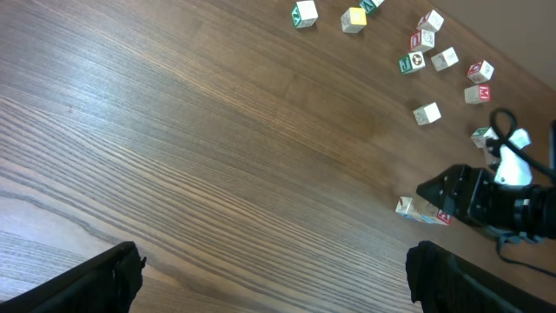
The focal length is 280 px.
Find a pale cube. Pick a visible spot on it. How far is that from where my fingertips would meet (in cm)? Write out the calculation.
Where the fingertips would meet: pixel (275, 257), depth ≈ 9.5 cm
Pale cube: pixel (304, 13), depth ≈ 45.3 cm
Ahead = object depth − fingertip depth = 45.3 − 9.5 = 35.8 cm
Right of the fingertips ≈ 4.3 cm
Down from the fingertips ≈ -26.6 cm
Distance = √(ahead² + right² + down²) = √(35.8² + 4.3² + (-26.6)²) = 44.8 cm
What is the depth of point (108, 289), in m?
0.078
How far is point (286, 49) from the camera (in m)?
0.470
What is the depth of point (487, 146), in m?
0.395
